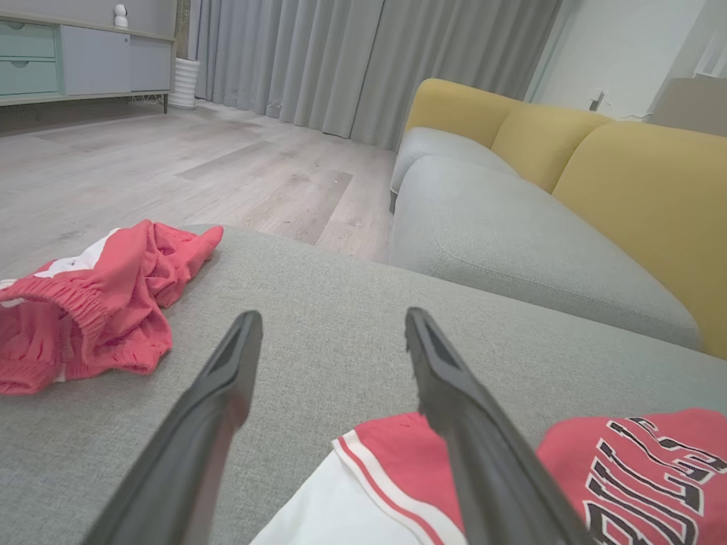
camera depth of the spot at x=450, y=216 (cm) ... 86.3
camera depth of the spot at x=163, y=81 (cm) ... 252.7
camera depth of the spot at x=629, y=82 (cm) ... 191.3
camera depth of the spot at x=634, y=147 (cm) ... 121.8
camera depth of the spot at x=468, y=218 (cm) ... 84.3
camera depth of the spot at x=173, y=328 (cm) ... 27.9
